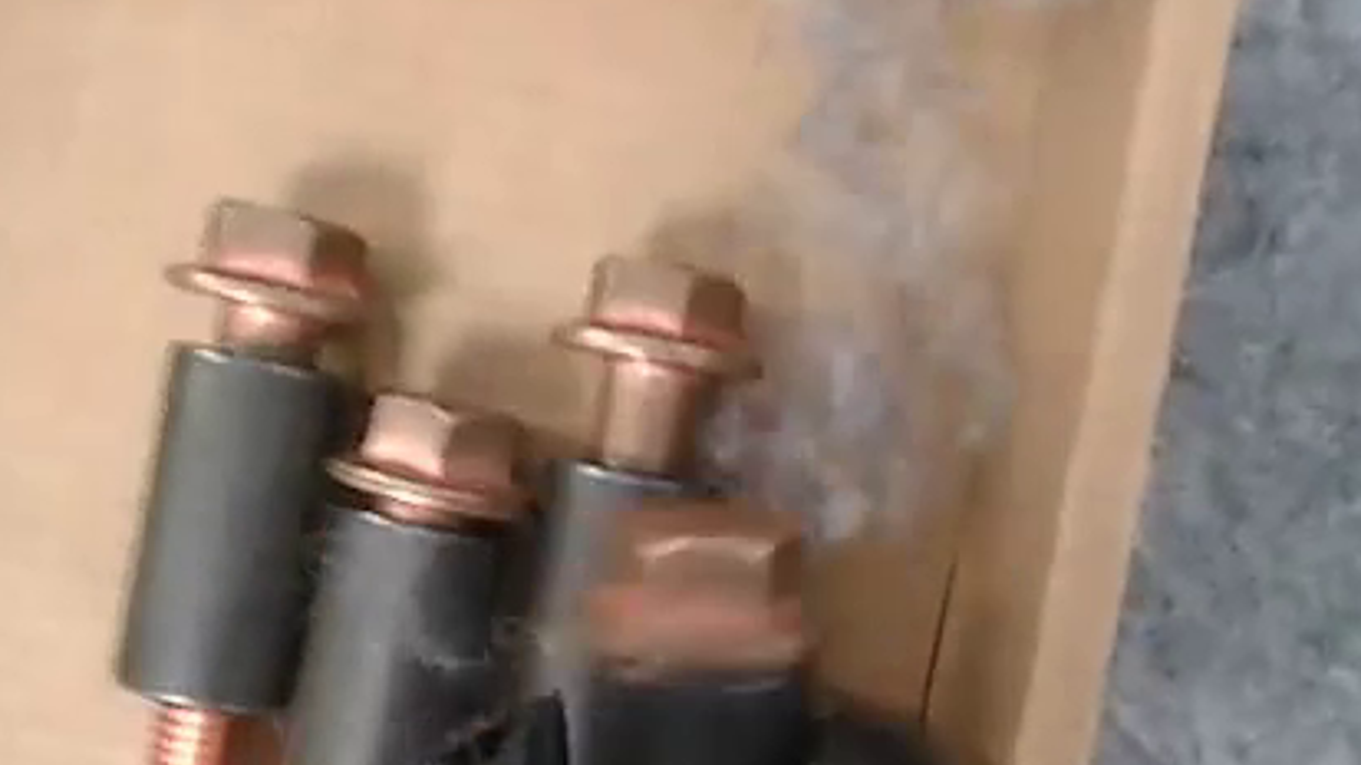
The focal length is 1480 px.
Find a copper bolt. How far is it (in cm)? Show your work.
Position in the image: (664, 328)
Endpoints: (596, 454), (702, 272)
Apparent span = √((702 - 596)² + (454 - 272)²) = 211 px
Actual span ≈ 2.1 cm
Distance from the camera = focal length · actual span / apparent span = 1480 · 2.1 / 211 = 14.7 cm
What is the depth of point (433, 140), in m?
0.163
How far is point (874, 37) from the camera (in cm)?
15.1
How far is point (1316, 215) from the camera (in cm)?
15.5
